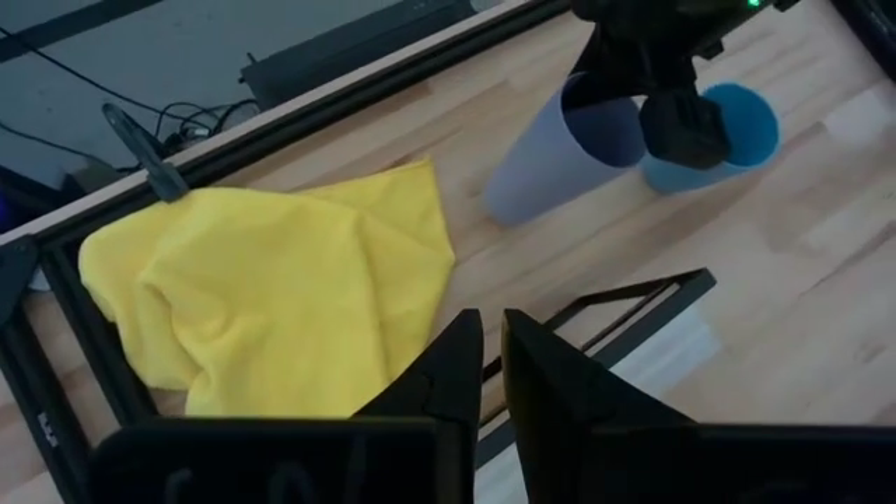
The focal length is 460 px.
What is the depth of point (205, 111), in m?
1.307
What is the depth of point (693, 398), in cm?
43.0
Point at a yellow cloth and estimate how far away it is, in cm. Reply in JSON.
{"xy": [266, 293], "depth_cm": 39.1}
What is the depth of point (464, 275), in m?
0.428
